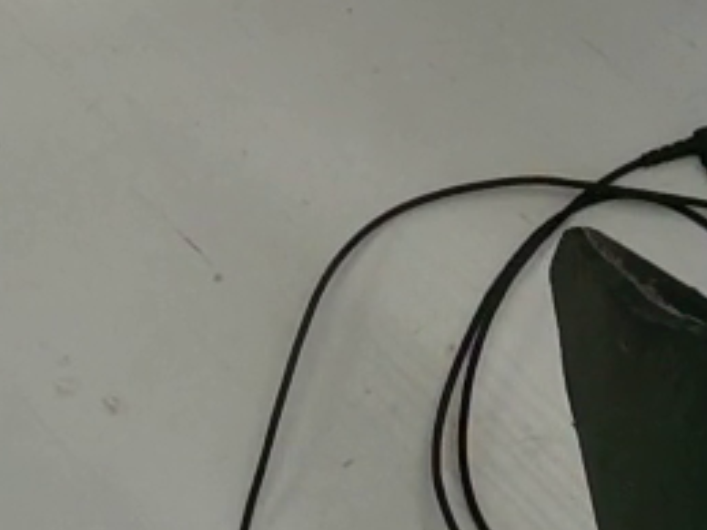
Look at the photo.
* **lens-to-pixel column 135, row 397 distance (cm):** 32
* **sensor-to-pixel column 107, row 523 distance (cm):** 31
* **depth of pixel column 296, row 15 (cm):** 35
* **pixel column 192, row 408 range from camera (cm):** 32
